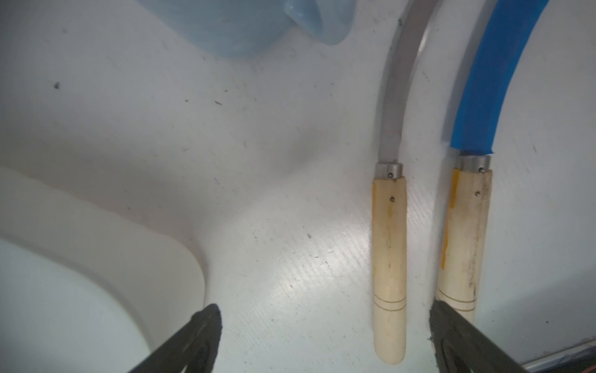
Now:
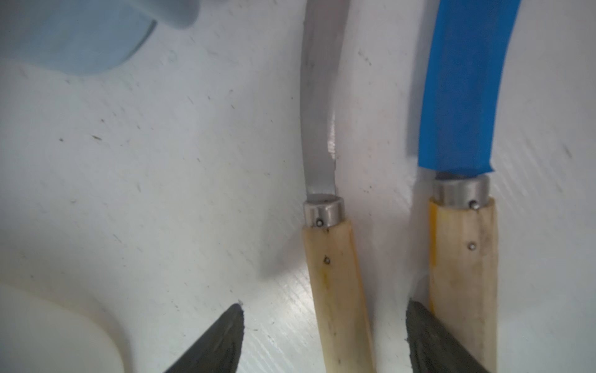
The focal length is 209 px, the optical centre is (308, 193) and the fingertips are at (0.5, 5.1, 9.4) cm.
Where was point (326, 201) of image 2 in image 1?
[393, 163]
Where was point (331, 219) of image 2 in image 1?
[396, 174]
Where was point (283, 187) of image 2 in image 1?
[358, 154]
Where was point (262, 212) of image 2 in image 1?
[338, 170]
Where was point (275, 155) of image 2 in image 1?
[356, 131]
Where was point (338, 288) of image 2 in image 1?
[396, 217]
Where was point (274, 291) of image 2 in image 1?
[336, 228]
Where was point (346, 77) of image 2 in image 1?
[412, 86]
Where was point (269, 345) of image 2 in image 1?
[324, 269]
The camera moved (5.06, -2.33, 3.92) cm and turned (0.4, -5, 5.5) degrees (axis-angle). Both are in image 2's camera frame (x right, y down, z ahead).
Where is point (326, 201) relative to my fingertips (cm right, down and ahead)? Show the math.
In image 1: (393, 163)
Lens distortion: small
Without the rotation = (393, 163) rotated by (-0.4, 5, -5.5) degrees = (412, 154)
Parallax in x = 412 - 326 = 86 px
Pixels from centre = 412 - 308 = 104 px
Depth = (focal length * move right - pixels from centre * move ahead) / parallax = (209 * 5.06 - 104 * 3.92) / 86 = (1057.54 - 407.68) / 86 = 649.86 / 86 = 7.6 cm
Right of the camera = (x - centre x) * depth / focal length = (326 - 308) * 7.6 / 209 = 0.7 cm
Down from the camera = (y - centre y) * depth / focal length = (201 - 193) * 7.6 / 209 = 0.3 cm
Offset = (right, down, depth) - fingertips = (0.7, 0.3, 7.6) - (0.5, 5.1, 9.4) = (0.2, -4.8, -1.8) cm
Between the fingers? no
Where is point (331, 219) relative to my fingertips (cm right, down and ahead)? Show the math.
In image 1: (396, 174)
Lens distortion: small
Without the rotation = (396, 174) rotated by (-0.4, 5, -5.5) degrees = (416, 165)
Parallax in x = 416 - 331 = 85 px
Pixels from centre = 416 - 308 = 108 px
Depth = (focal length * move right - pixels from centre * move ahead) / parallax = (209 * 5.06 - 108 * 3.92) / 85 = (1057.54 - 423.36) / 85 = 634.18 / 85 = 7.5 cm
Right of the camera = (x - centre x) * depth / focal length = (331 - 308) * 7.5 / 209 = 0.8 cm
Down from the camera = (y - centre y) * depth / focal length = (219 - 193) * 7.5 / 209 = 0.9 cm
Offset = (right, down, depth) - fingertips = (0.8, 0.9, 7.5) - (0.5, 5.1, 9.4) = (0.3, -4.2, -1.9) cm
Between the fingers? no
